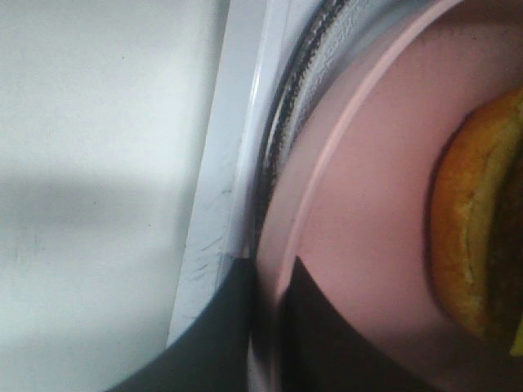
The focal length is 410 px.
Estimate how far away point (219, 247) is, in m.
0.132
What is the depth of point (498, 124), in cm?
15.1
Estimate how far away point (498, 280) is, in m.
0.146
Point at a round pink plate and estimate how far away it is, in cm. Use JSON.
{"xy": [368, 203], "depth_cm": 15.1}
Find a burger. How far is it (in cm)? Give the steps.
Position in the image: (482, 229)
Edge pixels: (475, 111), (475, 335)
Span in pixels = 335 − 111 = 224 px
Physical span ≈ 8.5 cm
Distance = focal length × physical span / span in pixels = 410 × 8.5 / 224 = 15.6 cm
